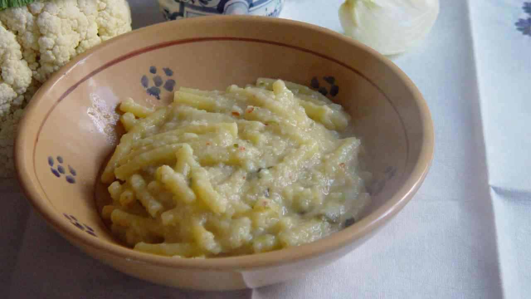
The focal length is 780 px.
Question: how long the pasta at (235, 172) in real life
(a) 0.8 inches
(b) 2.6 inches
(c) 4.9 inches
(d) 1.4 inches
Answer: (c)

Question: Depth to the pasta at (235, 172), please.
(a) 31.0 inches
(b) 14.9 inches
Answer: (b)

